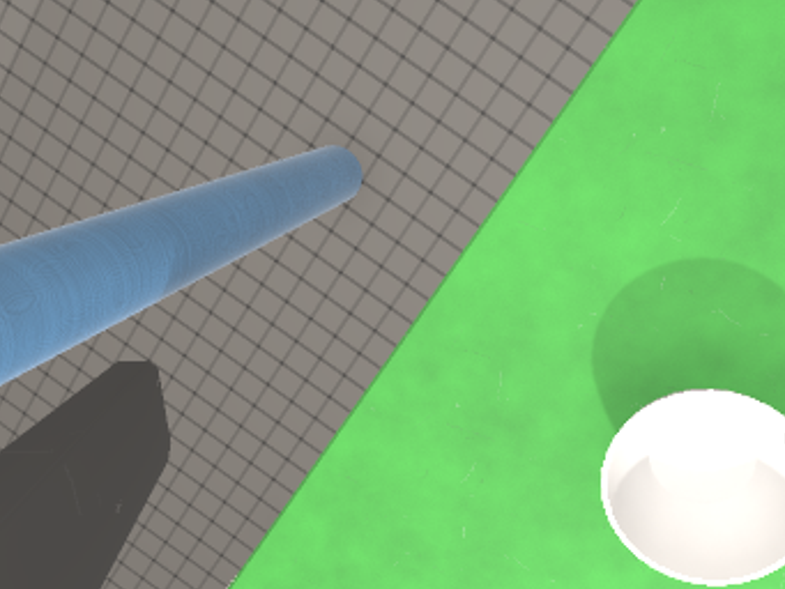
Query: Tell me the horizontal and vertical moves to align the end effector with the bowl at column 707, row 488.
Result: right 12.6 cm and down 22.2 cm
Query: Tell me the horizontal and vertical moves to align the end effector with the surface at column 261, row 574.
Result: left 14.1 cm and down 31.8 cm
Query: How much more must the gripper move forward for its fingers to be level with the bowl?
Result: 24.0 cm
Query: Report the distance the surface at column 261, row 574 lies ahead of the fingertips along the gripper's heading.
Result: 27.7 cm
